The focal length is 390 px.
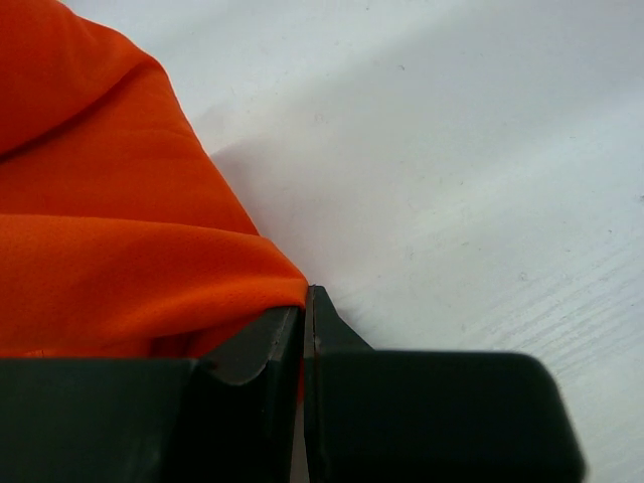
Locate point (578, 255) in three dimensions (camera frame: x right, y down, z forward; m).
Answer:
(0.095, 0.003, 0.141)

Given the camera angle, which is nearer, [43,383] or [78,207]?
[43,383]

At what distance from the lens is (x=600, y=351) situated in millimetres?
125

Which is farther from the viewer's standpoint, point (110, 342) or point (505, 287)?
point (505, 287)

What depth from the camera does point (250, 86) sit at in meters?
0.245

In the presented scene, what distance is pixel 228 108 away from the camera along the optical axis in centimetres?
23.9

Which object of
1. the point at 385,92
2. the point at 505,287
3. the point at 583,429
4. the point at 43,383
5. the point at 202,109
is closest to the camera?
the point at 43,383

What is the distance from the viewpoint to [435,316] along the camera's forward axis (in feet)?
0.474

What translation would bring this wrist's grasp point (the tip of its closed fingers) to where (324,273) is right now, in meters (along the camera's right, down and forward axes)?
(0.008, -0.006, 0.016)

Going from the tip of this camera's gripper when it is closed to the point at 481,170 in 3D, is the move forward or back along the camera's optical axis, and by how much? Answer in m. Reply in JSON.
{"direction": "forward", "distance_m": 0.020}

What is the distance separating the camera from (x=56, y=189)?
0.148m

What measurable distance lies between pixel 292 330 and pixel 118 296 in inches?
2.30

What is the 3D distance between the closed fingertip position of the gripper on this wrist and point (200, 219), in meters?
0.049

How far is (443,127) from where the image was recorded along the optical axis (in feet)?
0.614

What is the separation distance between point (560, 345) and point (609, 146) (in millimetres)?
89

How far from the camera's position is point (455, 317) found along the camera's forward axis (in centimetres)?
14.2

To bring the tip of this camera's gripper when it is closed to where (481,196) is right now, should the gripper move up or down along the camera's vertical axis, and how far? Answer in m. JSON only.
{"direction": "up", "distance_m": 0.038}

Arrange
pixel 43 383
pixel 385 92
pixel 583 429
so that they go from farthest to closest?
pixel 385 92, pixel 583 429, pixel 43 383

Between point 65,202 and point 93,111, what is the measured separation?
4.4 cm

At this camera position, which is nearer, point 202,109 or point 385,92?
point 385,92

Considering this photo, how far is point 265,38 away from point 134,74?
0.398 ft

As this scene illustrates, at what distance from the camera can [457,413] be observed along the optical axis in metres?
0.032

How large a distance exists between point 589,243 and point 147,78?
19.7cm

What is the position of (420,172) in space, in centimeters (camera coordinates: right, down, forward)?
(4.6, -3.4, 17.8)

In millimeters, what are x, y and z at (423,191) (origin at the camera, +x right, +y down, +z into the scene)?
(46, -24, 172)

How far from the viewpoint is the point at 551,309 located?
13.5 cm

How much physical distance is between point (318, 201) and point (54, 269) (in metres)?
0.108
